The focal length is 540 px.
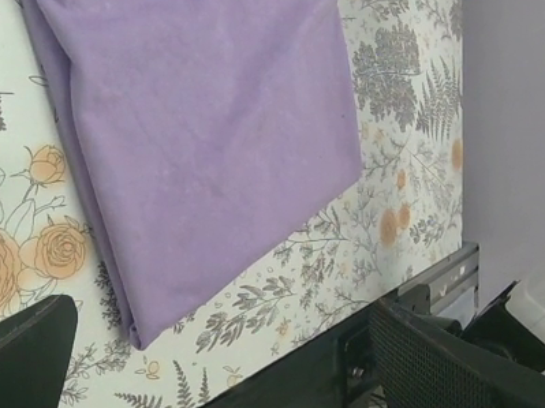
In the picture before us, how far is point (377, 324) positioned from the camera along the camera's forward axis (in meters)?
0.145

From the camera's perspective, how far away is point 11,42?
0.222m

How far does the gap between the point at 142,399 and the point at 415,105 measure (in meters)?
0.428

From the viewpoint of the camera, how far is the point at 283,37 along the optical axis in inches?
13.99

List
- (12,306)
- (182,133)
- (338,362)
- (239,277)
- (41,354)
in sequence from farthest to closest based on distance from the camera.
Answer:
(338,362) > (239,277) > (182,133) > (12,306) > (41,354)

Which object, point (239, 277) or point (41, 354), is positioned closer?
point (41, 354)

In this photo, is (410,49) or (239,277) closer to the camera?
(239,277)

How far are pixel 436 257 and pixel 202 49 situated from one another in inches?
17.70

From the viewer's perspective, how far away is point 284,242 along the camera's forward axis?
0.393 meters

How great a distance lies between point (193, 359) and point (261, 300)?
0.073 metres

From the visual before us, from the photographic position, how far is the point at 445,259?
2.253ft

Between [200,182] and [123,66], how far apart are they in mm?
75

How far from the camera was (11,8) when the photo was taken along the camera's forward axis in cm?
22.2

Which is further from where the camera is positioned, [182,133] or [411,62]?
[411,62]

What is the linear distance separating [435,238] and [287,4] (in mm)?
379

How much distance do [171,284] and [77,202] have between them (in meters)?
0.064

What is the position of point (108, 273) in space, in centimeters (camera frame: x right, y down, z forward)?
(-8.2, 3.5, 25.9)

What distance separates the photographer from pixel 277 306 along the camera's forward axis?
38.7 cm

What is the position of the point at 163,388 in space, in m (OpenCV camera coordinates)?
(-0.062, 0.105, 0.295)

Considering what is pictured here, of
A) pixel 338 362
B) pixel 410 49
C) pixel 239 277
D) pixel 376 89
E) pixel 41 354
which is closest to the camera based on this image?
pixel 41 354

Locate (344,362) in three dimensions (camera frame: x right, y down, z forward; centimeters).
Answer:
(6.3, 13.9, 46.6)

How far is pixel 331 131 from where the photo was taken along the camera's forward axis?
418 mm

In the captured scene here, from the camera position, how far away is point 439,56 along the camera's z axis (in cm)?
63.6
